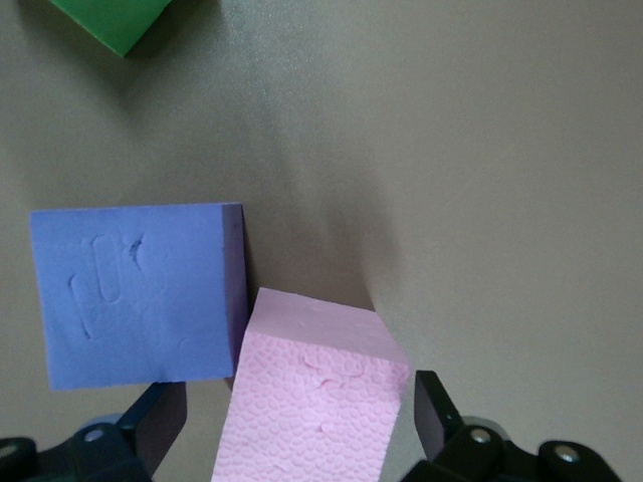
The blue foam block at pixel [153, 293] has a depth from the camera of 5 inches.
